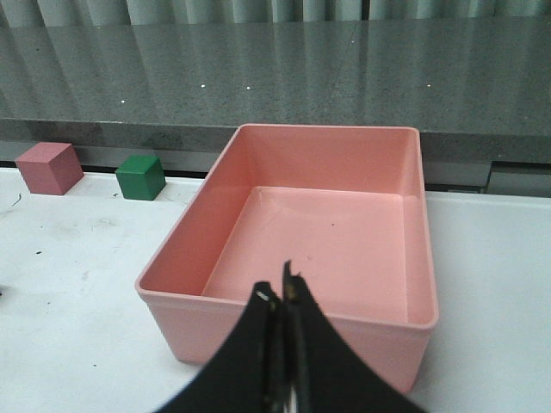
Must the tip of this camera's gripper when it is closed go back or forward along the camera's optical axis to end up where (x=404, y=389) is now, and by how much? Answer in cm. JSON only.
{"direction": "forward", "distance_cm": 23.7}

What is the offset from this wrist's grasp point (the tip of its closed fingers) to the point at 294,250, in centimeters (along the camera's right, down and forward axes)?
(2.3, 3.4, 39.7)

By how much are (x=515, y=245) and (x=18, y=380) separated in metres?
0.54

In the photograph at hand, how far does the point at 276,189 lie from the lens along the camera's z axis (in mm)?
625

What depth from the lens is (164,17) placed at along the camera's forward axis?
122.8 centimetres

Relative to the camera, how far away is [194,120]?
633 mm

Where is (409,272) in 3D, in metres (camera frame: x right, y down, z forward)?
(0.143, 0.079, 0.446)

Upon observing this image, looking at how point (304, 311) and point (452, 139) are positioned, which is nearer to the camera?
point (304, 311)

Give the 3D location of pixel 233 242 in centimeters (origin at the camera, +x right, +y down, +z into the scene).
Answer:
(-4.9, 5.8, 53.4)

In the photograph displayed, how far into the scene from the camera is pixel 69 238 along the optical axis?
22.75 inches

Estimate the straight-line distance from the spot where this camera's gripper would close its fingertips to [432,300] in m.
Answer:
0.23

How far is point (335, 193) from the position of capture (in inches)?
23.92

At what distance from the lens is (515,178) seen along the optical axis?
568mm

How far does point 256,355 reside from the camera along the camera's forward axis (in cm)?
7.7

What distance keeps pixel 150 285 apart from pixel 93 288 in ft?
0.55

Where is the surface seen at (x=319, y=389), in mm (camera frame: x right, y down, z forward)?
(7, 30, 67)

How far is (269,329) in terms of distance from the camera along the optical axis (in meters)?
0.09

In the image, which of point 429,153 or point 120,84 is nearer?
point 429,153

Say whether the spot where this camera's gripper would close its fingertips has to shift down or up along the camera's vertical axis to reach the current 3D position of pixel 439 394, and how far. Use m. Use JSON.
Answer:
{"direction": "down", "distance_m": 0.134}

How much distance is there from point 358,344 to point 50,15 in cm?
137.9

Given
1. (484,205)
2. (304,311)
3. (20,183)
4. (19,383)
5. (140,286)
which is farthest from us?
(20,183)

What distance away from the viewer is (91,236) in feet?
1.90

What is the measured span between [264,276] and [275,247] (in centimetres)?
5.0

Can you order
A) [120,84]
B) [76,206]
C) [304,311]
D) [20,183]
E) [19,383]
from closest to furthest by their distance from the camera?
1. [304,311]
2. [19,383]
3. [76,206]
4. [20,183]
5. [120,84]

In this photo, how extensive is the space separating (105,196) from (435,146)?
0.48m

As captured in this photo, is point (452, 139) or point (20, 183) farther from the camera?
point (20, 183)

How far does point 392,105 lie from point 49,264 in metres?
0.52
